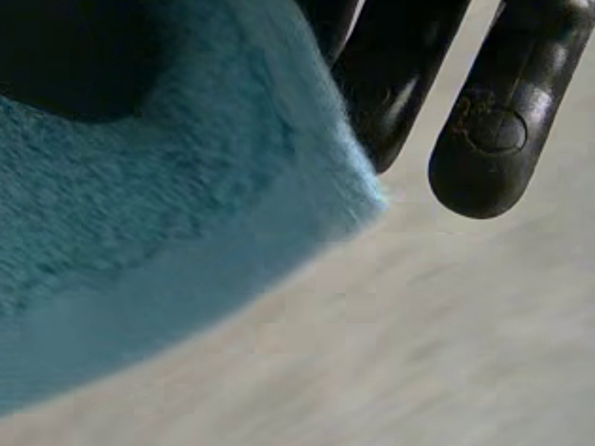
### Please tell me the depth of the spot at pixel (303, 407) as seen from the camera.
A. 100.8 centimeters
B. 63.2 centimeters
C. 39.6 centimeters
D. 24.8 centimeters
B

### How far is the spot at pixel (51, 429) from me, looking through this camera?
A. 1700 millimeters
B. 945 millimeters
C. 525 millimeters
C

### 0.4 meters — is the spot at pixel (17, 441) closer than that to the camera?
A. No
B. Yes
A

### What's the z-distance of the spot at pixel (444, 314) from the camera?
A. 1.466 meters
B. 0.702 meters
B

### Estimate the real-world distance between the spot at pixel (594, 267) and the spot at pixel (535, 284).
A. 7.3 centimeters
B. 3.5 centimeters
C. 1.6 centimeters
A

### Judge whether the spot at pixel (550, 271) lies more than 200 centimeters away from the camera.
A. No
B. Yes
A

